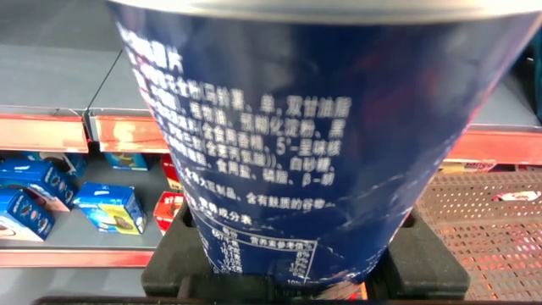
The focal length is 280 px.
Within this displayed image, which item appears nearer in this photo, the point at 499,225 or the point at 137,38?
the point at 137,38

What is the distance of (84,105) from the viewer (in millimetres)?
289

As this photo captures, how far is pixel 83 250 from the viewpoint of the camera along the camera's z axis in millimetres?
554

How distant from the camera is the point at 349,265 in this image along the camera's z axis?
0.217ft

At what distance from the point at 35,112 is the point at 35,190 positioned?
0.35 m

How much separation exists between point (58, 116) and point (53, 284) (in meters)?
0.53

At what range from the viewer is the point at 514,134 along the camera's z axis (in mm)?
332

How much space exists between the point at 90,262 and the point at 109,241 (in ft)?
0.20

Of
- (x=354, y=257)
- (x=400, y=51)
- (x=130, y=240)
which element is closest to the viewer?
(x=400, y=51)

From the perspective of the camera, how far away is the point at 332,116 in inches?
1.51

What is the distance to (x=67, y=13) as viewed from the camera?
40.3 centimetres

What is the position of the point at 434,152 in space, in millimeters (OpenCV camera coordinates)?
(27, 0, 47)

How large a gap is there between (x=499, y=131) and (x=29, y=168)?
76.2cm

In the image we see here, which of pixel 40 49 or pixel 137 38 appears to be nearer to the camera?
pixel 137 38

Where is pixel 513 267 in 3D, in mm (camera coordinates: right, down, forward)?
(315, 150, 367)

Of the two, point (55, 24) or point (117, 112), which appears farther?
point (55, 24)

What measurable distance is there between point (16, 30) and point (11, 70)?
0.10 meters

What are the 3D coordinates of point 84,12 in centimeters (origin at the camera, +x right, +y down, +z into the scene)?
(-28.1, -20.8, 40.8)

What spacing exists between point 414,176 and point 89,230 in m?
0.68

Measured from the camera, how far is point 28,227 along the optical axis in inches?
20.26

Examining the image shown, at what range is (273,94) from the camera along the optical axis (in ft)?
0.12

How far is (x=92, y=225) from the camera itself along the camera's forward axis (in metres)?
0.58

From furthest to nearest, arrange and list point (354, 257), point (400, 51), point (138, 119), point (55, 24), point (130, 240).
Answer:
point (130, 240) → point (55, 24) → point (138, 119) → point (354, 257) → point (400, 51)
